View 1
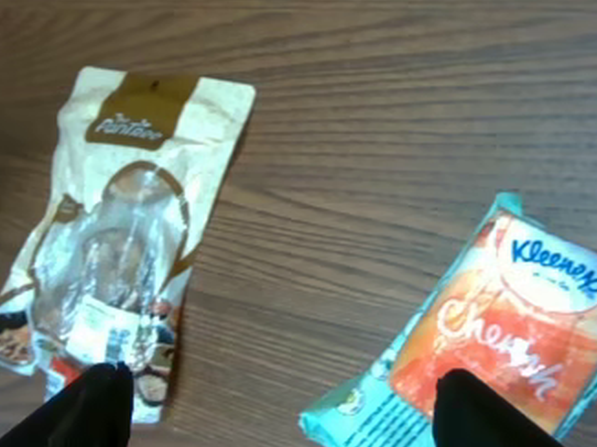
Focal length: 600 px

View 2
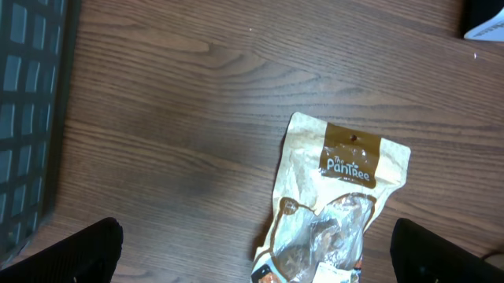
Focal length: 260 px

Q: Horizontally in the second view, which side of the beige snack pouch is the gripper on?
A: left
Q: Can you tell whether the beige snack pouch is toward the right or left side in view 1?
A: left
